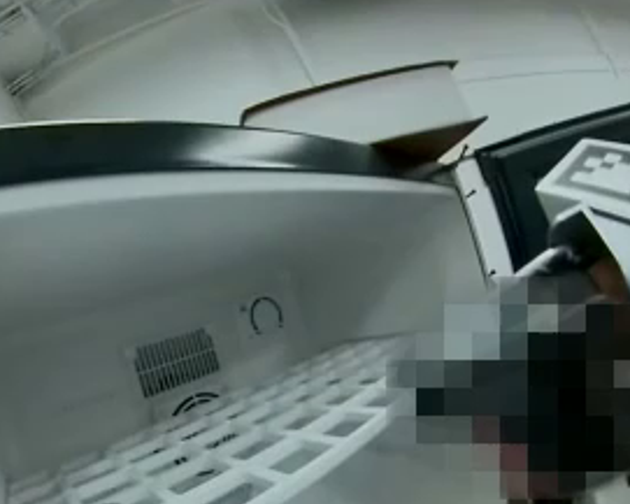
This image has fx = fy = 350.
Q1. What distance is the spot at pixel (363,296) from the camera at, in centimeters? Number only.
A1. 38.4

Q2. What's the depth of the spot at pixel (61,54) in this frame, in centimeters? Number only.
A2. 179.7

Q3. In this photo, does the spot at pixel (368,133) lie less than 10 cm from the point the shot was taken from?
A3. no

Q4. Can you tell how far the spot at pixel (454,277) is from the camera, in centimeters? Number only.
A4. 32.7

